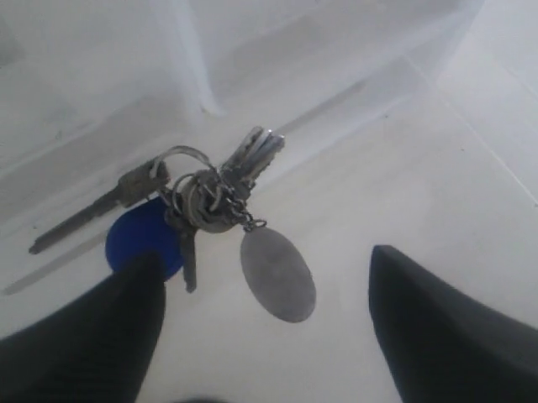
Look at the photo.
the keys at <210, 201> separation from fingertips (millimetres): 57
